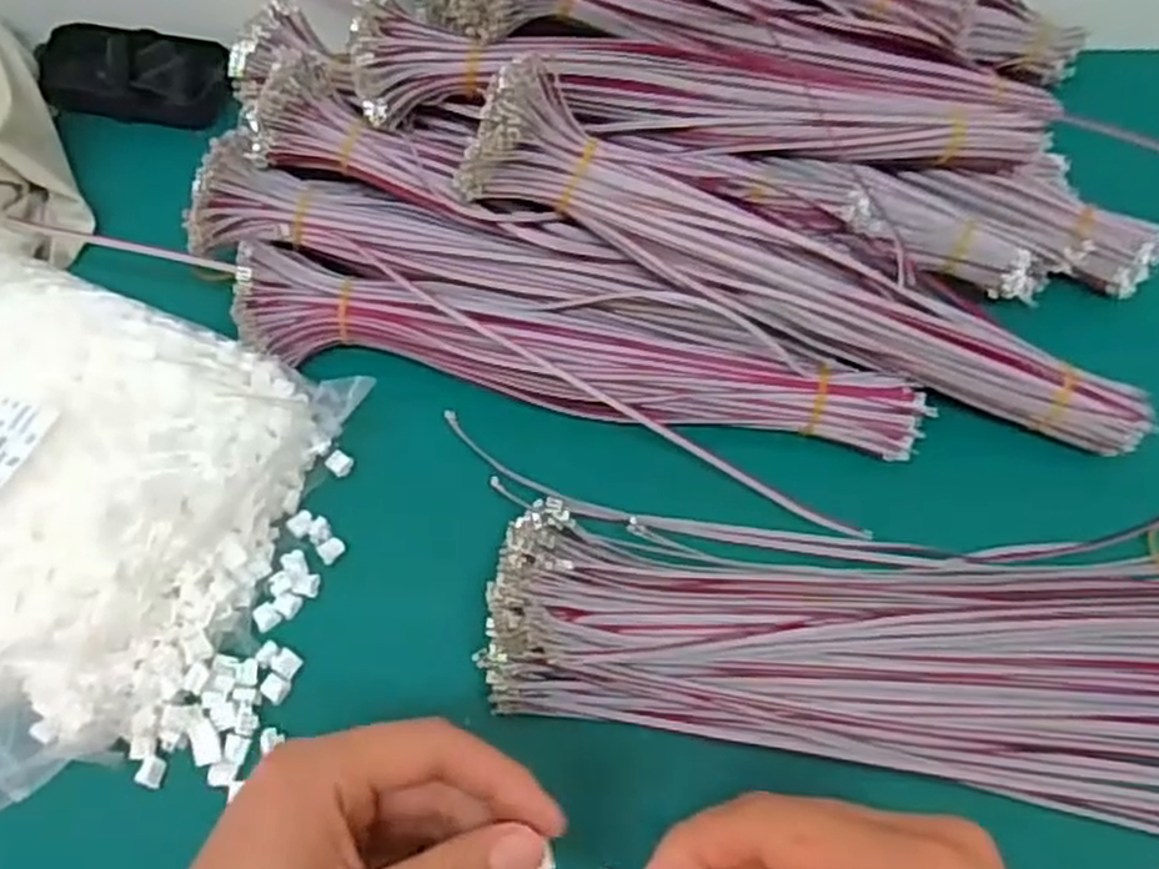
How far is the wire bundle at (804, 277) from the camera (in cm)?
39.6
